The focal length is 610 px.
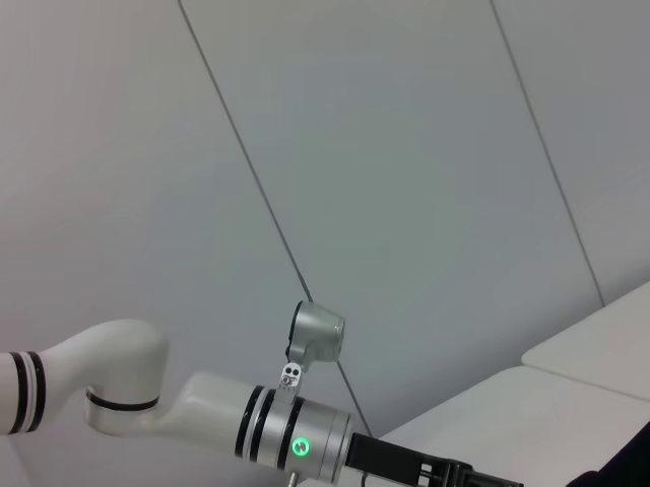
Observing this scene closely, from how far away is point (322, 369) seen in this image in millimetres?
822

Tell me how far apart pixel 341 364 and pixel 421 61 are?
0.42 m

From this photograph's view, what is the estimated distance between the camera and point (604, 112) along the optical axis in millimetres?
904

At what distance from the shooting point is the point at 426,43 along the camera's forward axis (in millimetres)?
829

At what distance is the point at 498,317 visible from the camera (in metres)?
0.88

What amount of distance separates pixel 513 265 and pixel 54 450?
64.5cm

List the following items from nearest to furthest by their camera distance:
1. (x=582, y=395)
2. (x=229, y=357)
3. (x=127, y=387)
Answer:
(x=127, y=387) → (x=582, y=395) → (x=229, y=357)

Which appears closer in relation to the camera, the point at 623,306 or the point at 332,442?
the point at 332,442

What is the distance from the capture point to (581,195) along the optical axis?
0.90 metres

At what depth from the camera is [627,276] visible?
3.044 feet

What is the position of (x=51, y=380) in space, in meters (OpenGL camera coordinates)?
(-0.208, -0.101, -0.463)

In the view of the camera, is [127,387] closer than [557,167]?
Yes

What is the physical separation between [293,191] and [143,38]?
254 mm

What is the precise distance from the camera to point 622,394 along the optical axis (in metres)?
0.64

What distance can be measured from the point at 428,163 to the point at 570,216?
0.23 m

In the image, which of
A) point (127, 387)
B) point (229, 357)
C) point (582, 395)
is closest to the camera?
point (127, 387)

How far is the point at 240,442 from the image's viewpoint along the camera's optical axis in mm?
500

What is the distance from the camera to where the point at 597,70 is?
89.7 centimetres

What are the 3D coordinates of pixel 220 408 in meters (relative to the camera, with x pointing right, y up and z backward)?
(-0.090, -0.133, -0.503)

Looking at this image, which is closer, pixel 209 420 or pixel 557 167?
pixel 209 420

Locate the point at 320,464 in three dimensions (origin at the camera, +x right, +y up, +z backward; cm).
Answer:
(-0.8, -17.6, -49.7)

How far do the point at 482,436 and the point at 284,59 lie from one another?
1.673ft

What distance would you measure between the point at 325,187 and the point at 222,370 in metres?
0.27
